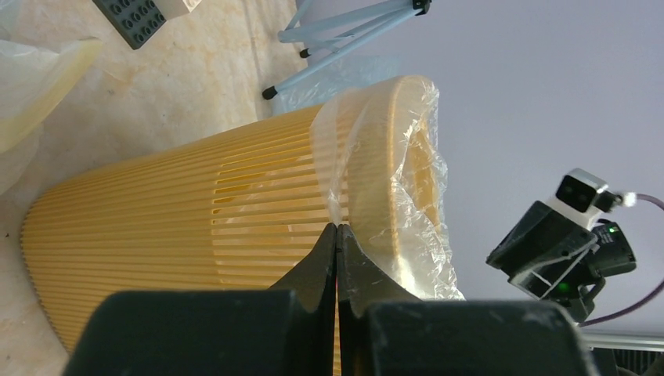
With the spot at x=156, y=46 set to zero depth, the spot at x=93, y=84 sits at -76 mm.
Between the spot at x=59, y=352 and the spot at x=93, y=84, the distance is 247 mm.
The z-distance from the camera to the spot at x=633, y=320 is 831 mm.
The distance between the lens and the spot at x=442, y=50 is 799 mm.
